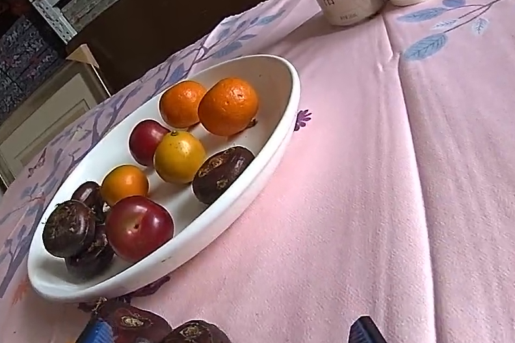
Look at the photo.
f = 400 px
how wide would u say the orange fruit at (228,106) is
4.6 centimeters

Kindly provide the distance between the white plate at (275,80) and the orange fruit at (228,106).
4.8 centimeters

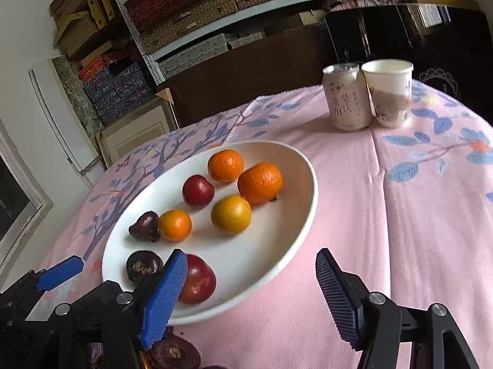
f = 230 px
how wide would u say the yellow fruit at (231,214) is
3.8 centimeters

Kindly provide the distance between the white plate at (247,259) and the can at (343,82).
24.6 centimeters

